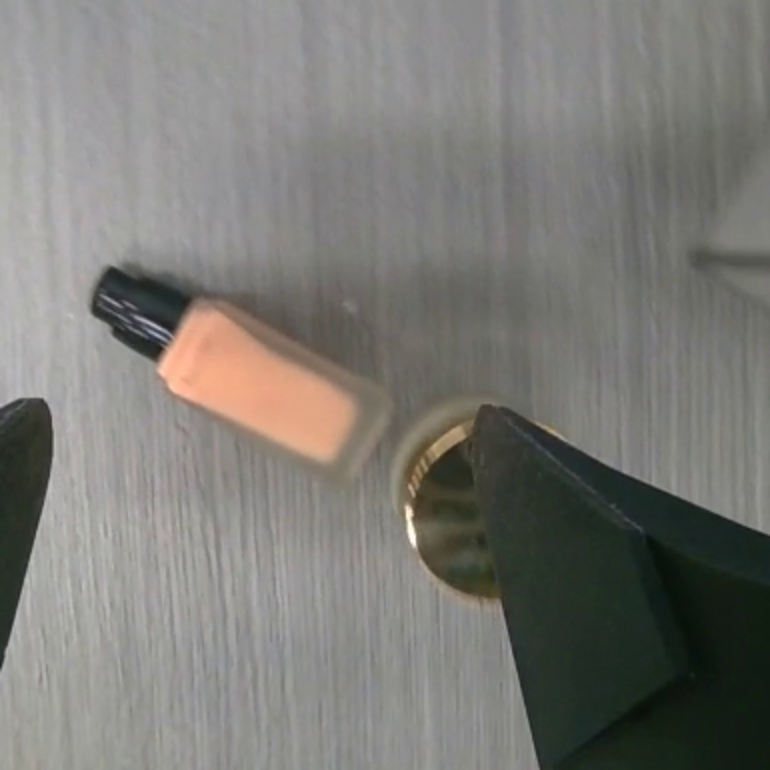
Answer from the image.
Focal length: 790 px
axial distance tip to the tan bottle at column 225, row 361:
5.9 centimeters.
